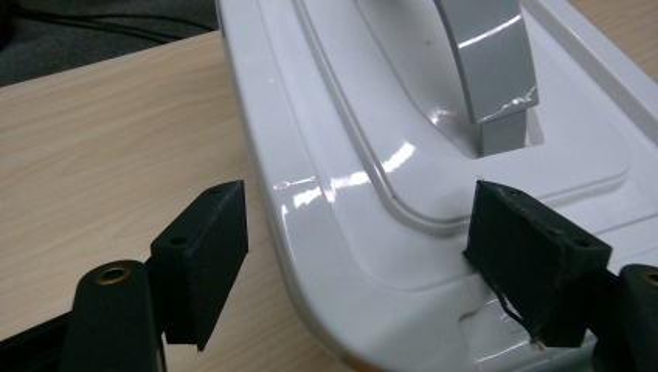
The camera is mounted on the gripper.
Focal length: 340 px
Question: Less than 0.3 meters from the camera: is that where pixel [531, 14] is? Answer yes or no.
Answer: Yes.

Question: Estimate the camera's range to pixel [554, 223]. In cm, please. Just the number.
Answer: 6.9

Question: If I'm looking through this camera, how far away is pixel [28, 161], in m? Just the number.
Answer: 0.253

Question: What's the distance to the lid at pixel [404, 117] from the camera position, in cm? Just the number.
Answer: 12.4

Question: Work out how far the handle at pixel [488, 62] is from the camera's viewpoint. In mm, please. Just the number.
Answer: 108

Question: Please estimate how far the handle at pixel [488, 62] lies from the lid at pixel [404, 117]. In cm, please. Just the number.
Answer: 3.2

